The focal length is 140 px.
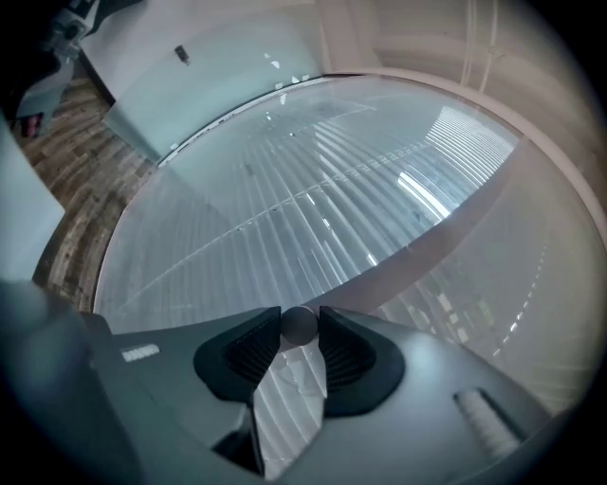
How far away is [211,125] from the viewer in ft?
3.670

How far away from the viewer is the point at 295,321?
0.099 m
